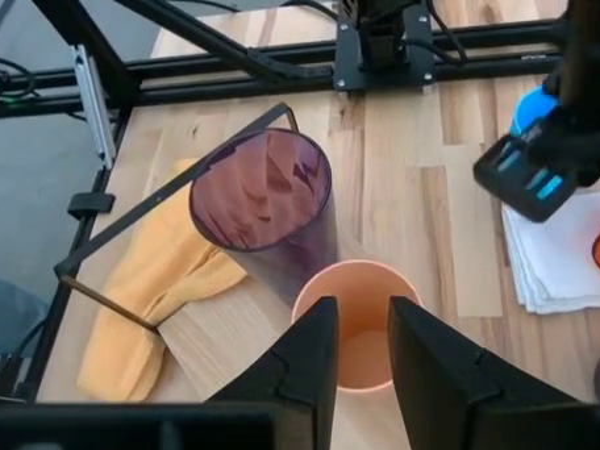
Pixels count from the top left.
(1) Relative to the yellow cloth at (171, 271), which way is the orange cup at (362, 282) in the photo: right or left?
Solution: Right
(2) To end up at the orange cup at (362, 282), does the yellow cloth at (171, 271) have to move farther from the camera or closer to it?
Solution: Closer
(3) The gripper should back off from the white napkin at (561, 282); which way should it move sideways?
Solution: Left
